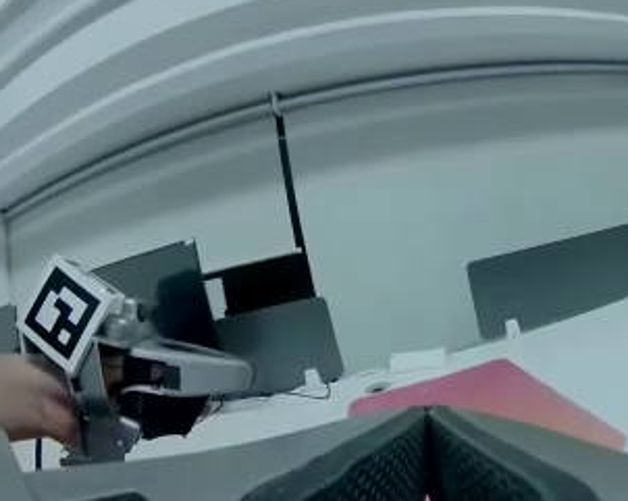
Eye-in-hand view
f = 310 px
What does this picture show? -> A wide-angle view of a white desk area with grey panels, a flat pink and orange item, a pale wall behind, and a hand at the left by a device with a black and white square marker.
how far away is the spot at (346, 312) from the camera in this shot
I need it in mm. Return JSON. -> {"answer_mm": 1157}
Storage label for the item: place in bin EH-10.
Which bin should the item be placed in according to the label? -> Bin EH-10
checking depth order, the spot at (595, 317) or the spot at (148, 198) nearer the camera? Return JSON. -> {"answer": "spot at (595, 317)"}
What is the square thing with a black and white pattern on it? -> A printed visual marker tag
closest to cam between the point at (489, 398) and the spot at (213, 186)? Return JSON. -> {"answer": "point at (489, 398)"}
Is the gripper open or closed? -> The gripper looks closed, with its dark fingertips touching.
